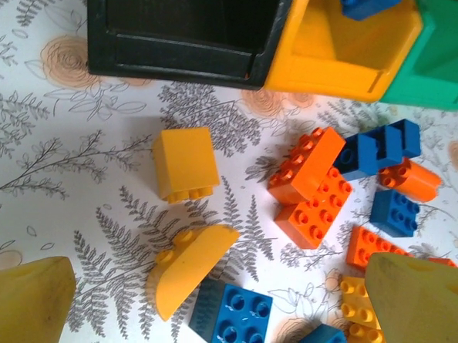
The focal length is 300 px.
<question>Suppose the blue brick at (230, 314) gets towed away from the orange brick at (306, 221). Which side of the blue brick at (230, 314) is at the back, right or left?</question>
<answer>Right.</answer>
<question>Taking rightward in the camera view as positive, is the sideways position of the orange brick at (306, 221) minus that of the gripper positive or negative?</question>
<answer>Positive.</answer>
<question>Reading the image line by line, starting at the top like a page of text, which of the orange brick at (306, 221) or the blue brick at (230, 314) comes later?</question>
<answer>The blue brick.</answer>
